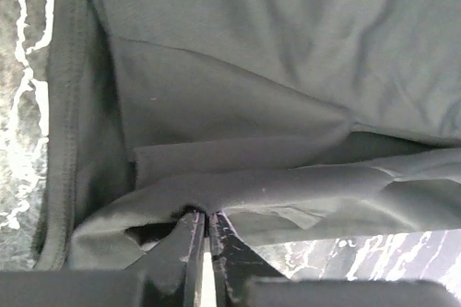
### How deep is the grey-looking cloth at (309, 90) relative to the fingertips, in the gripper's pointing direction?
11.0 centimeters.

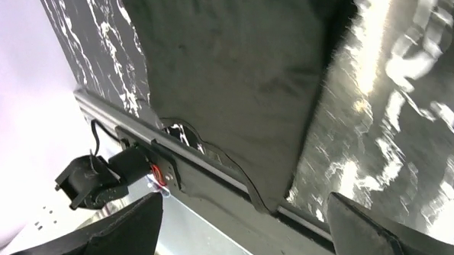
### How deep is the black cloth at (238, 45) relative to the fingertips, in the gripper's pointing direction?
17.6 centimeters.

